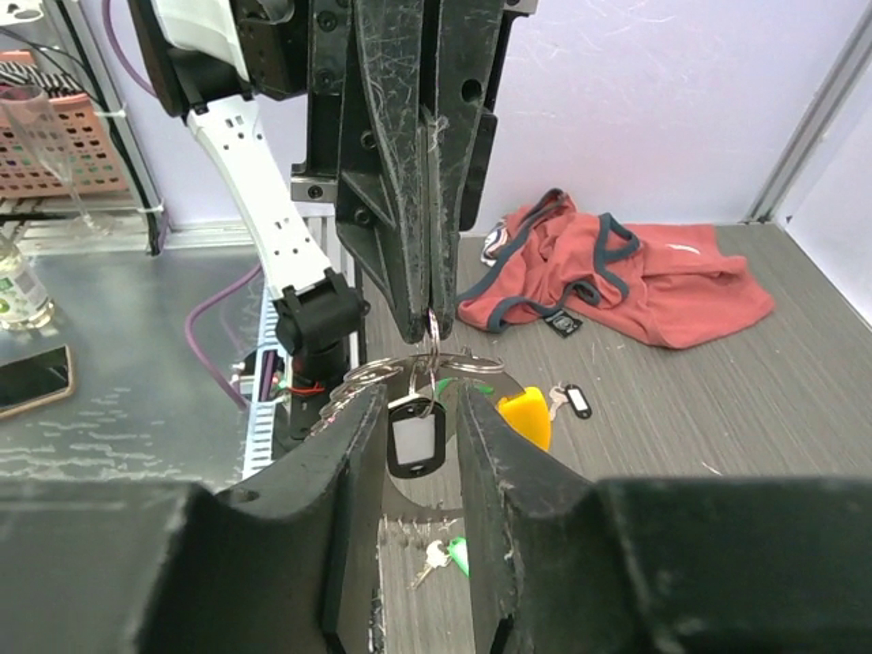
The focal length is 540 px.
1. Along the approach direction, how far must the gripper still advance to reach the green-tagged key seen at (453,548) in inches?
roughly 3.5 in
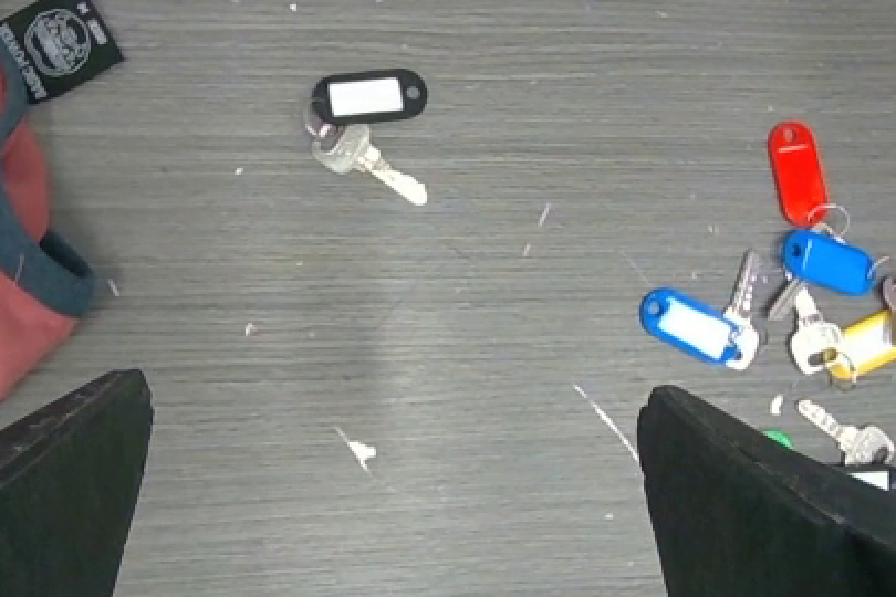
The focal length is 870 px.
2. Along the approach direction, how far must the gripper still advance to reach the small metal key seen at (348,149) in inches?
roughly 7.7 in
